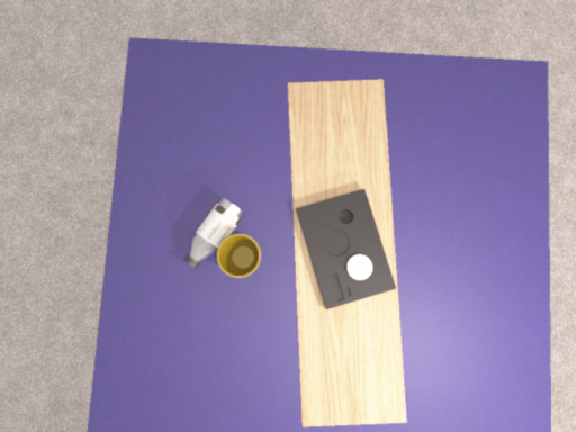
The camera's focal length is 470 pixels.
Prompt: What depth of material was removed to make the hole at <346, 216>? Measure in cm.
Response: Approximately 2.1 centimeters

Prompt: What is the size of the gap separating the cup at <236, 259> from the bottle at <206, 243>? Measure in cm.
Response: Approximately 1.2 centimeters

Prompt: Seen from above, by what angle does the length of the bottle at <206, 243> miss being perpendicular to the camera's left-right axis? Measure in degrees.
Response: Approximately 34 degrees

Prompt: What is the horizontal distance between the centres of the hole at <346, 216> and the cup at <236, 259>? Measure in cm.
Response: Approximately 21.9 centimeters

